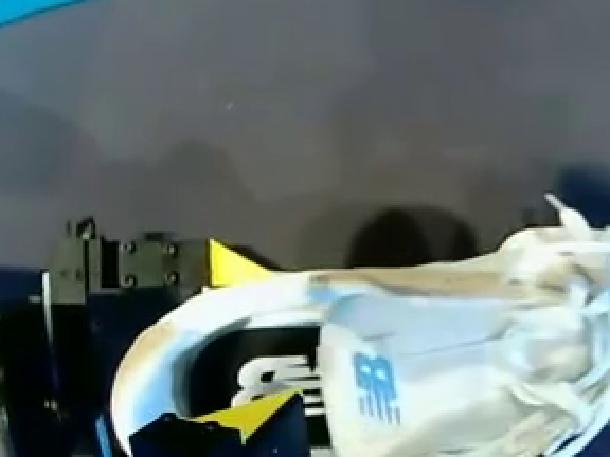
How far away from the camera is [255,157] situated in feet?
0.821

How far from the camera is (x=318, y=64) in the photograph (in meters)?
0.250

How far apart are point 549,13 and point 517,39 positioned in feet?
0.109

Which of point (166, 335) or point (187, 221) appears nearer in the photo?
point (166, 335)

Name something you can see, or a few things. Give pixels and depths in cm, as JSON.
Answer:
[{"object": "tongue", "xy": [397, 396], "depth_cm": 14.5}]

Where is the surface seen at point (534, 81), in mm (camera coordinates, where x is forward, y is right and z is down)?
(230, 131, -91)

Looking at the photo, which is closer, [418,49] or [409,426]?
[409,426]

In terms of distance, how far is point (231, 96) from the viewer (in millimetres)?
256

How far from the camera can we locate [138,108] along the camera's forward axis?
0.265 metres

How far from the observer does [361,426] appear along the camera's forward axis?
0.145 metres

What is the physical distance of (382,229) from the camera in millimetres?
237

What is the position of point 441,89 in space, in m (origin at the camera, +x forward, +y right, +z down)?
(0.238, 0.074, -0.080)

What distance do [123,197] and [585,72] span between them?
296mm

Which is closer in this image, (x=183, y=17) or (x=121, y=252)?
(x=121, y=252)

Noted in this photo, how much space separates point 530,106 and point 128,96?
0.252 m

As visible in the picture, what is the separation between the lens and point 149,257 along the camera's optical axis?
19.3 centimetres

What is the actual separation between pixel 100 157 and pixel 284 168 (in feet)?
0.416

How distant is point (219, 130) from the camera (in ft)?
0.837
